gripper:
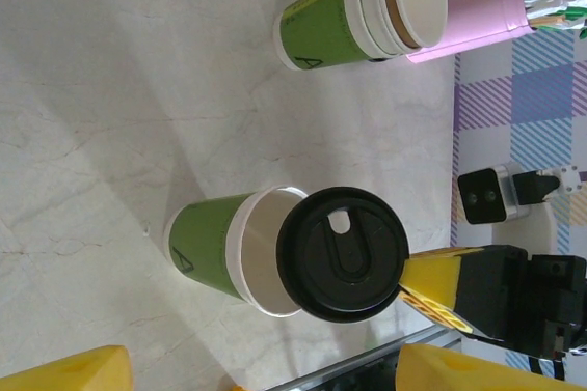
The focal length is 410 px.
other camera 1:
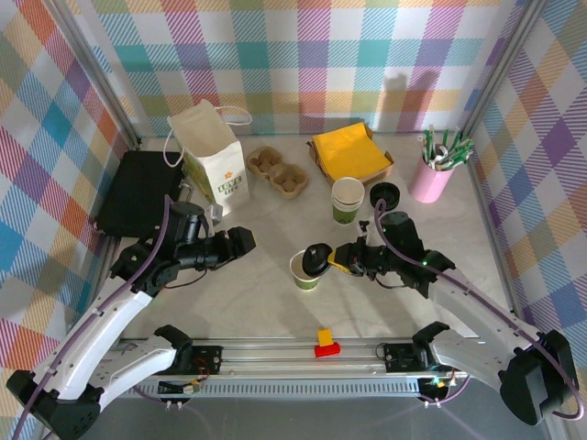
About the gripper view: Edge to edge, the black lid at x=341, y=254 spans 0.083 meters.
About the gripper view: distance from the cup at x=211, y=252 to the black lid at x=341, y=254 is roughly 0.083 meters
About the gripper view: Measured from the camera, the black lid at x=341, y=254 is 0.248 meters away.
